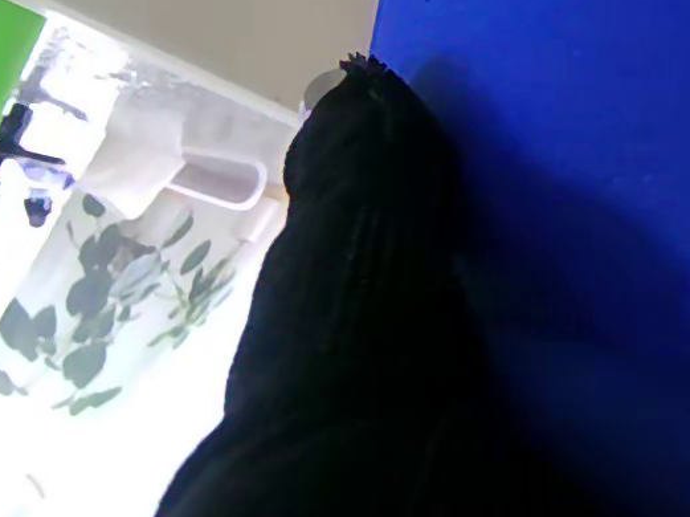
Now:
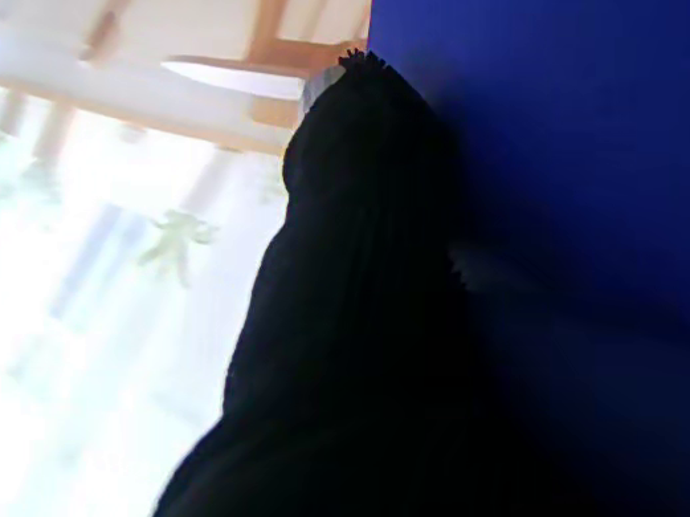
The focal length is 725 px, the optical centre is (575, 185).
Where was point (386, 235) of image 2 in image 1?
on the gripper
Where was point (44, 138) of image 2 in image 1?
hidden
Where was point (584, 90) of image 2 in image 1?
moved
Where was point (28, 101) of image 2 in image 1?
hidden
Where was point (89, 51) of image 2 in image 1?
hidden
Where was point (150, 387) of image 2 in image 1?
out of view
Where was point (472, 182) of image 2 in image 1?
on the gripper
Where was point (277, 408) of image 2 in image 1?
on the gripper
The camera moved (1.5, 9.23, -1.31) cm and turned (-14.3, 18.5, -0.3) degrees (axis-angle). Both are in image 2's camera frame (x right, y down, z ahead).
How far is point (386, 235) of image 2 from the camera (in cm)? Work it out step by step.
Match in image 1: it moves with the camera, so can't triangulate
Depth ≈ 7.8 cm
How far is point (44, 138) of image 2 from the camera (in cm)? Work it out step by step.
Match in image 1: hidden, so can't triangulate
Depth ≈ 62.5 cm
